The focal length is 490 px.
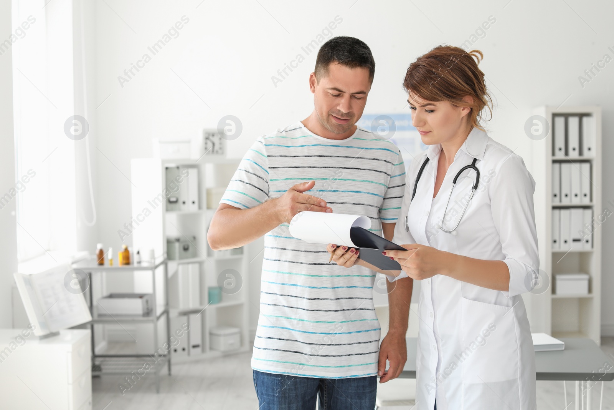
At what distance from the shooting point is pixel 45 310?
301 centimetres

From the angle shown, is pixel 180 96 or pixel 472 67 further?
pixel 180 96

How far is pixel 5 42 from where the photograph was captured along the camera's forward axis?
3.08 meters

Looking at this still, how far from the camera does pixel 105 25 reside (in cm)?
459

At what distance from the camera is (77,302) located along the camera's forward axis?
3.28 metres

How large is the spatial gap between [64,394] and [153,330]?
127cm

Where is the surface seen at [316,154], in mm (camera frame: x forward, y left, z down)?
(1477, -28, -151)

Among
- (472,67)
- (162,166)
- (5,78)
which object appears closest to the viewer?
(472,67)

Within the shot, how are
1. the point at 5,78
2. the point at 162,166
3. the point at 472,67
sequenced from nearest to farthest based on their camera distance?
the point at 472,67
the point at 5,78
the point at 162,166

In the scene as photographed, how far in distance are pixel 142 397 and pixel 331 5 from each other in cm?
369

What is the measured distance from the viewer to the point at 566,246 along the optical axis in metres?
4.42

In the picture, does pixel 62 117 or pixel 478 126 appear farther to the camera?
pixel 62 117

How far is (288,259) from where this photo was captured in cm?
143

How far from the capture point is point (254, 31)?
462 cm

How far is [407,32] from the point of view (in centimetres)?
465

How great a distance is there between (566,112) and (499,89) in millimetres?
644

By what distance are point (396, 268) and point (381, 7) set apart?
3973 mm

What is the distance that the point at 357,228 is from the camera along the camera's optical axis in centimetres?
117

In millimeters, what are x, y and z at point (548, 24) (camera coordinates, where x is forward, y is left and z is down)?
(4660, -2287, -1711)

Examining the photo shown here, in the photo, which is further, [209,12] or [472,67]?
[209,12]

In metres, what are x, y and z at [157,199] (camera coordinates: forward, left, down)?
(4.07, 1.23, -0.04)

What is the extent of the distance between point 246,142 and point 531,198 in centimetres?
359

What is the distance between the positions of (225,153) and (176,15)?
147cm
